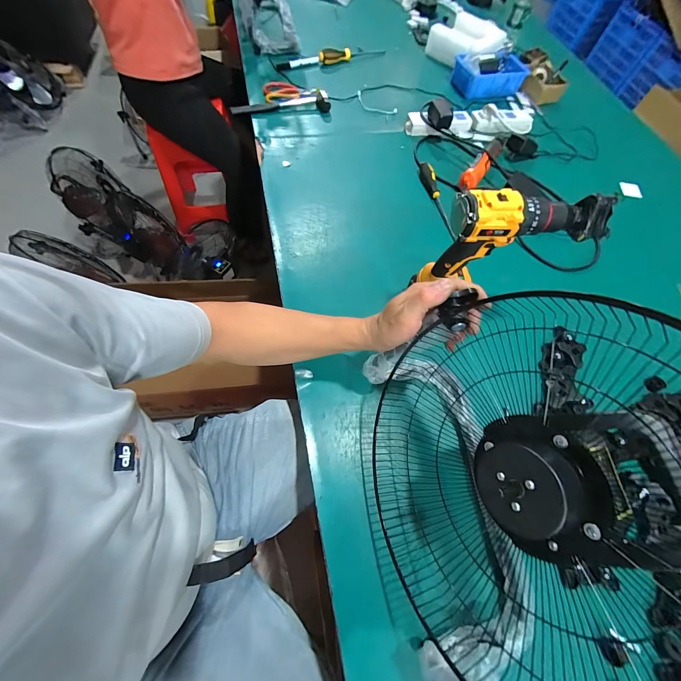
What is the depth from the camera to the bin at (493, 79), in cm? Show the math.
Edge pixels: (450, 79), (528, 73)
True size across the view ≈ 23.3 cm
Apparent size = √((528 − 450)² + (79 − 73)²) = 78 px
Focal length ≈ 300 px
Depth = focal length × true size ÷ apparent size = 300 × 23.3 ÷ 78 = 89.6 cm
